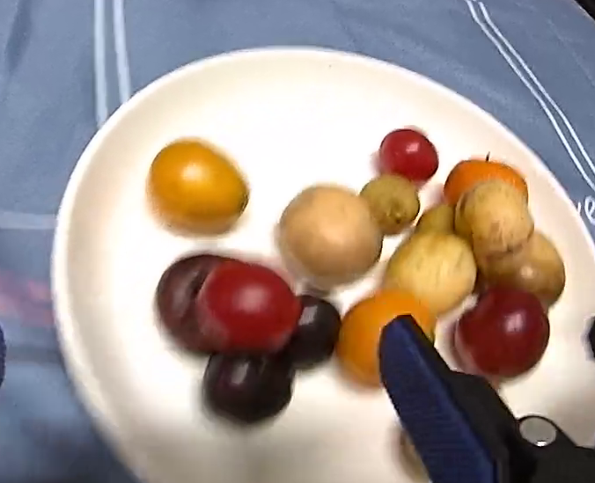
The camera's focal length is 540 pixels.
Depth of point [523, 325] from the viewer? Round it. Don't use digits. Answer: Twenty centimetres.
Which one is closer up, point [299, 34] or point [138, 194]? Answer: Point [138, 194].
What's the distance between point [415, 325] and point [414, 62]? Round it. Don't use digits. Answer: Twenty-nine centimetres.
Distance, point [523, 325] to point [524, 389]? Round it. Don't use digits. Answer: Five centimetres.
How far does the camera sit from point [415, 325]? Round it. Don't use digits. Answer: Twelve centimetres.
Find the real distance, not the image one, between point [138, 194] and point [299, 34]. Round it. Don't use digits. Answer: Twenty centimetres.
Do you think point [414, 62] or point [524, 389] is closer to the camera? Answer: Point [524, 389].
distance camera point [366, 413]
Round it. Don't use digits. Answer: Twenty-one centimetres.
